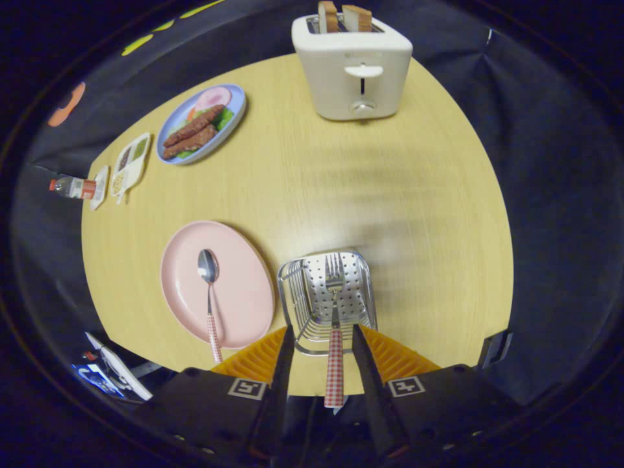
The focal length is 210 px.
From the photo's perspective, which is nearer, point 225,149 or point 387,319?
point 387,319

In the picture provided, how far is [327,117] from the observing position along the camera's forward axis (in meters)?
0.262

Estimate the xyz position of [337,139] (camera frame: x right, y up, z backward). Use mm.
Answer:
(34, 158, -274)

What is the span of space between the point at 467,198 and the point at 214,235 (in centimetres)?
37.7

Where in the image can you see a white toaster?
[353,68]

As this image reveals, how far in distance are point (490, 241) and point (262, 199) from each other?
0.348m

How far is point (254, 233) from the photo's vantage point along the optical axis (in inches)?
11.17

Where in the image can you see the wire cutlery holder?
[290, 289]

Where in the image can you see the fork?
[335, 338]

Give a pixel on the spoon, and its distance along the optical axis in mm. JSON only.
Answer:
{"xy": [208, 292], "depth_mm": 279}

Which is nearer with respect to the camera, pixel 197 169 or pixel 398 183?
pixel 398 183

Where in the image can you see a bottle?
[72,188]

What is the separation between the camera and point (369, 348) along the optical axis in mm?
101

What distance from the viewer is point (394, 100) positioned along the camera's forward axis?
206mm

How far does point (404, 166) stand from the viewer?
10.13 inches

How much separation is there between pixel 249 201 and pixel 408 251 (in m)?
0.231

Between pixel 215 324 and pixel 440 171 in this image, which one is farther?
pixel 215 324

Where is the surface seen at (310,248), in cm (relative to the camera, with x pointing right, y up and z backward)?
(-0.2, -2.2, -27.1)

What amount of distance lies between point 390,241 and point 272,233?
6.16 inches

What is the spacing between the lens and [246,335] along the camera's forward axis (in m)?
0.267

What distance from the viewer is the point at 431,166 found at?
0.824ft

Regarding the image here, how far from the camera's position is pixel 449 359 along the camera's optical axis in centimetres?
22.7

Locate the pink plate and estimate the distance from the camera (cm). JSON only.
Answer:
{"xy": [244, 286], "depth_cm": 27.7}
